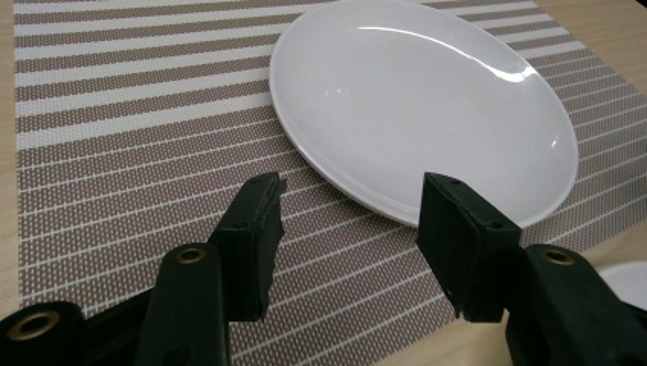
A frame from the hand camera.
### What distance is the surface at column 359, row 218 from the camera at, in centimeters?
17.5 centimetres.

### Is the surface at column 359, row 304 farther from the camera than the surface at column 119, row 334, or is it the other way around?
The surface at column 359, row 304.

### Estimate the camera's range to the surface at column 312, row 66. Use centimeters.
22.6 centimetres.

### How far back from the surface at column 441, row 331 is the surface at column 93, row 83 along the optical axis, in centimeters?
4.0 centimetres.

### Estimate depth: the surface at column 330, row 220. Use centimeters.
17.2 centimetres.

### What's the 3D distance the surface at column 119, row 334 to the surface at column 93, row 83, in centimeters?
18.3 centimetres.

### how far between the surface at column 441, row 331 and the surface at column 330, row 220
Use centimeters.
7.4 centimetres.

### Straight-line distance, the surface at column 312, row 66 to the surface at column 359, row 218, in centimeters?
11.4 centimetres.

